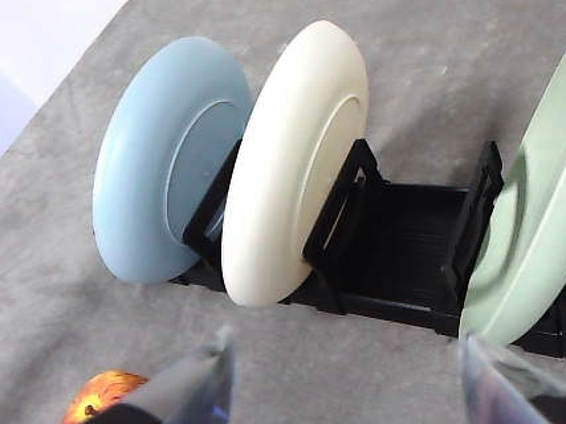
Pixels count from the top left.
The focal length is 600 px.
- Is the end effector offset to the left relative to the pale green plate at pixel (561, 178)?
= Yep
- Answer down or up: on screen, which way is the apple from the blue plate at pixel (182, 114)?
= down
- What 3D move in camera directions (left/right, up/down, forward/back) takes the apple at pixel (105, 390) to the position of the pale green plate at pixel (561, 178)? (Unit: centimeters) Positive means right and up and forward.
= [+26.7, +14.0, -21.5]
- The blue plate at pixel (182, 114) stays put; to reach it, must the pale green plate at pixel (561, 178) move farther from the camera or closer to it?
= farther
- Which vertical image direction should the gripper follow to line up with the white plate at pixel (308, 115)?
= up
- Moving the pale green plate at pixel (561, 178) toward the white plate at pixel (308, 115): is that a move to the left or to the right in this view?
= left
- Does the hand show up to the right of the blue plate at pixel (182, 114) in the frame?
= Yep
